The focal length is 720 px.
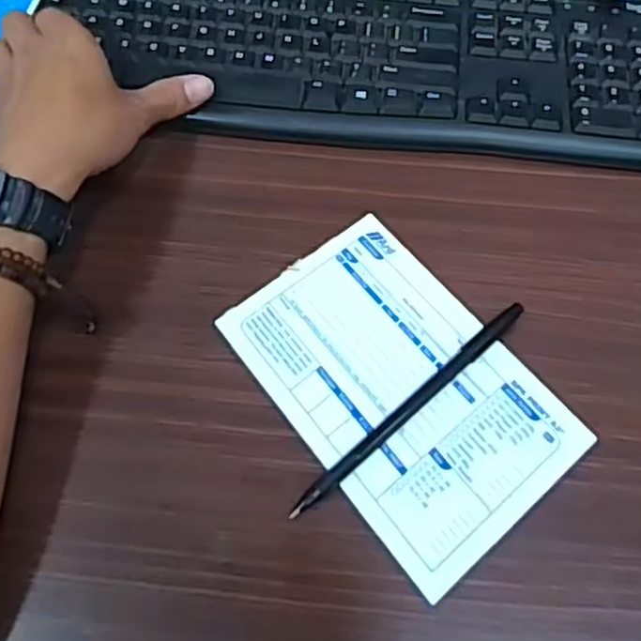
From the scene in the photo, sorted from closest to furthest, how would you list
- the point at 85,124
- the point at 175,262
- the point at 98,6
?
the point at 85,124 < the point at 175,262 < the point at 98,6

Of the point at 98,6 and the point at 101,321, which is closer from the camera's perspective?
the point at 101,321

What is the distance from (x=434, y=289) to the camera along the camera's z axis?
391mm

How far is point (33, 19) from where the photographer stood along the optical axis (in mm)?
407

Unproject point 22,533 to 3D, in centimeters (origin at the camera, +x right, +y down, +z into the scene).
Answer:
(-13.0, 8.6, 34.5)

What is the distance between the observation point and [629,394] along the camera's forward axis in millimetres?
373

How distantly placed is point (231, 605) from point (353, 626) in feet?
0.170

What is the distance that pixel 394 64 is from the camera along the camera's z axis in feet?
1.438

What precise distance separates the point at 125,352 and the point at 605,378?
0.243 metres

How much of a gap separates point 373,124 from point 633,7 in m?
0.208

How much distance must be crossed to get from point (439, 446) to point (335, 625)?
0.086 meters

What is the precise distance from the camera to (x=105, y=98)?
1.207 feet

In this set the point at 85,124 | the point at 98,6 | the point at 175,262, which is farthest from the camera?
the point at 98,6

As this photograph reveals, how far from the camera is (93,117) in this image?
0.357m

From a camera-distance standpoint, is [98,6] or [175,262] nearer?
[175,262]

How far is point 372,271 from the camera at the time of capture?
1.305ft

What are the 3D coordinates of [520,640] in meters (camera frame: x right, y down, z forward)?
(0.083, 0.126, 0.334)

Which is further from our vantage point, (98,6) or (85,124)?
(98,6)

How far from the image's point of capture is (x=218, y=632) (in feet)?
1.103

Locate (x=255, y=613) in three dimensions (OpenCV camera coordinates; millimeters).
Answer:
(-27, 116, 338)

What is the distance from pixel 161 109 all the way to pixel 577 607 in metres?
0.322

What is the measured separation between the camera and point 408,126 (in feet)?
1.400

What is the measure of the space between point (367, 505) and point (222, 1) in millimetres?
330
